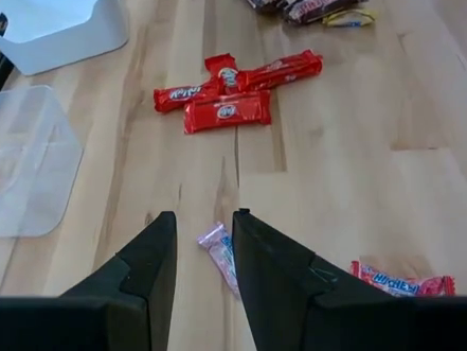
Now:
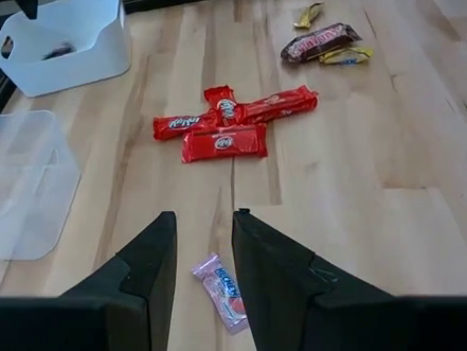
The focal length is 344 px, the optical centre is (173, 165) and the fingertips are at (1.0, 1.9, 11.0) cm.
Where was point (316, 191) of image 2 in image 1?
[321, 156]
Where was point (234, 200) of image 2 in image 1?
[238, 170]
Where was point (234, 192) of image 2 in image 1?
[238, 161]
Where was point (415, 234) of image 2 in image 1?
[423, 196]
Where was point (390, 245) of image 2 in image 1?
[397, 207]
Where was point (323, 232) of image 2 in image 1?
[329, 197]
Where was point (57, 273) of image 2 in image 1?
[63, 247]
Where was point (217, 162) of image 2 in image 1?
[220, 132]
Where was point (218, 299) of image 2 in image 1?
[225, 267]
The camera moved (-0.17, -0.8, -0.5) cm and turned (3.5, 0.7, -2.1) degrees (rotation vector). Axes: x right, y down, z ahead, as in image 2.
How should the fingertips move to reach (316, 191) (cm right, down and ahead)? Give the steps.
Match in image 1: (321, 156)
Lens distortion: small
Without the rotation = (321, 156) rotated by (-3.5, -0.7, 2.1) degrees = (316, 182)
Parallax in y = 182 - 191 = -9 px, too small to triangulate
Depth ≈ 31.5 cm
Right of the camera = (x - centre x) × depth / focal length = (316 - 173) × 31.5 / 344 = 13.1 cm
Down from the camera = (y - centre y) × depth / focal length = (191 - 165) × 31.5 / 344 = 2.4 cm
Offset = (right, down, depth) - fingertips = (13.1, 2.4, 31.5) - (1.0, 1.9, 11.0) = (12.1, 0.5, 20.5) cm
Would the fingertips close on that exact spot? no
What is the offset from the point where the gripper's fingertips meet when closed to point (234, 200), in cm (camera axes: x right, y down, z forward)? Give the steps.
Match in image 1: (238, 170)
Lens distortion: small
Without the rotation = (238, 170) rotated by (-3.5, -0.7, 2.1) degrees = (233, 193)
Parallax in y = 193 - 200 = -7 px, too small to triangulate
Depth ≈ 33.1 cm
Right of the camera = (x - centre x) × depth / focal length = (234 - 173) × 33.1 / 344 = 5.9 cm
Down from the camera = (y - centre y) × depth / focal length = (200 - 165) × 33.1 / 344 = 3.4 cm
Offset = (right, down, depth) - fingertips = (5.9, 3.4, 33.1) - (1.0, 1.9, 11.0) = (4.9, 1.5, 22.1) cm
Would the fingertips close on that exact spot? no
